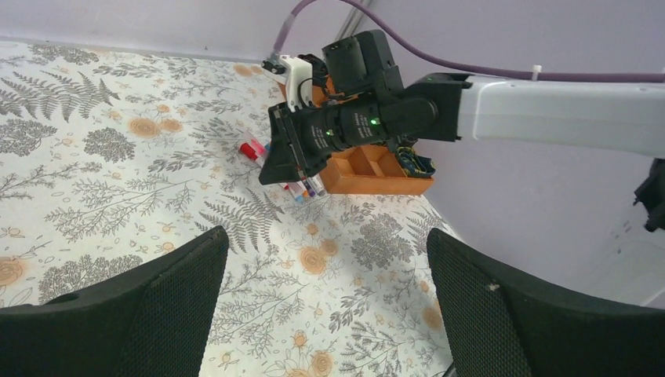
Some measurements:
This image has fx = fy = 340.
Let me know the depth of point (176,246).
40.4 cm.

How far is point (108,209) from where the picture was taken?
Around 39.0 cm.

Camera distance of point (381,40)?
Close to 35.8 cm.

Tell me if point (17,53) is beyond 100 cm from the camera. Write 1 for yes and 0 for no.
0

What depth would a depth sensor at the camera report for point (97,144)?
Its depth is about 43.6 cm.

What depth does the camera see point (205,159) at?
Depth: 51.3 cm.

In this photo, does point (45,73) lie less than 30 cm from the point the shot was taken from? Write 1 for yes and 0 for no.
0

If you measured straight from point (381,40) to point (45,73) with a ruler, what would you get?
I'd say 46.5 cm.

